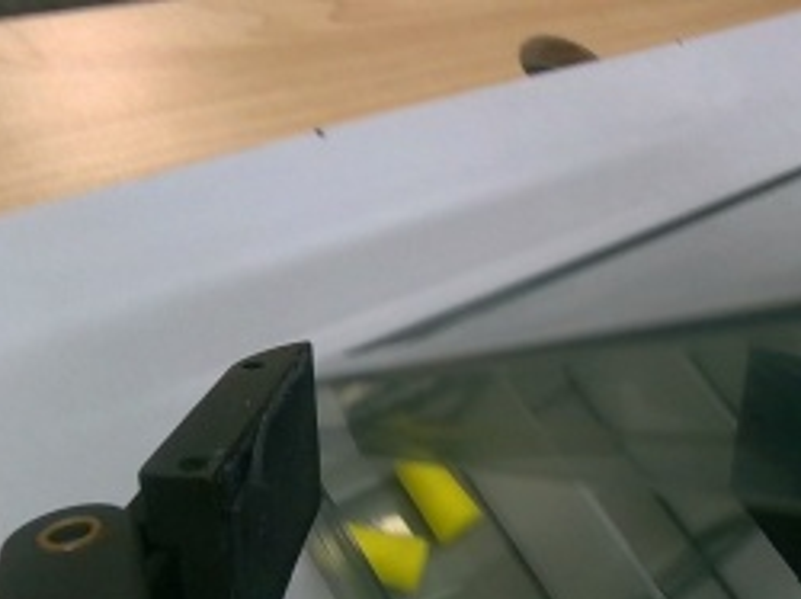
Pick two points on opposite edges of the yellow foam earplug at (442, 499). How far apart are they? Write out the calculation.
Physical size ≈ 2.1 cm
Opposite edges: (418, 461), (463, 532)
Apparent size = √((463 − 418)² + (532 − 461)²) = 84 px
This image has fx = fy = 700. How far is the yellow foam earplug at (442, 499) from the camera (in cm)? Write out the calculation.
Distance from the camera = focal length × physical size ÷ apparent size = 700 × 2.1 ÷ 84 = 17.5 cm
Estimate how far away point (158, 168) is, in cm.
23.6
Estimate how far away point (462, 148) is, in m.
0.253
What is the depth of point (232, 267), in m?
0.201
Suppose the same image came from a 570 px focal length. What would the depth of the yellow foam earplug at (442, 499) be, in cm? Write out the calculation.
Distance from the camera = focal length × physical size ÷ apparent size = 570 × 2.1 ÷ 84 = 14.2 cm
